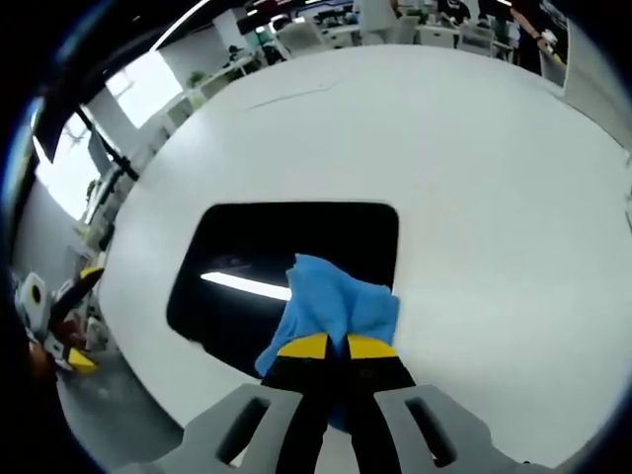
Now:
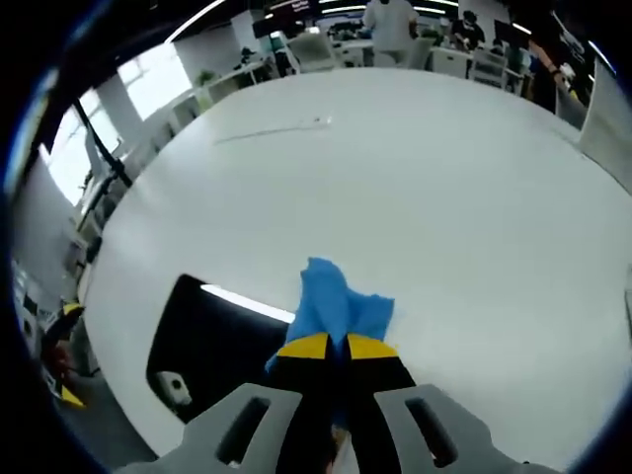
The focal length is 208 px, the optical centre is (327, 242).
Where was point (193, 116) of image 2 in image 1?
[186, 115]
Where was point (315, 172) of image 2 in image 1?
[325, 117]
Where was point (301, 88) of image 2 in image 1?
[297, 67]
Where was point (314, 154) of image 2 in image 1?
[322, 106]
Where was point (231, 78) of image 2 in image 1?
[222, 75]
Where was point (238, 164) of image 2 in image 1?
[252, 125]
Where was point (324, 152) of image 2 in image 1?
[330, 104]
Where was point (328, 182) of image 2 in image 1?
[338, 121]
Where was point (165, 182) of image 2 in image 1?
[178, 157]
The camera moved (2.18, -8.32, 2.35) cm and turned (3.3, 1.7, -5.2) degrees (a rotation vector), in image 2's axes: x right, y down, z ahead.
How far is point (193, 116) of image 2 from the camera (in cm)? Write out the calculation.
Same point in image 1: (186, 115)
Lens distortion: too large to triangulate
Depth by eye ~ 327.5 cm
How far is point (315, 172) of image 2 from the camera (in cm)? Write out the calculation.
Same point in image 1: (325, 117)
Lens distortion: too large to triangulate
Depth by eye ~ 26.7 cm
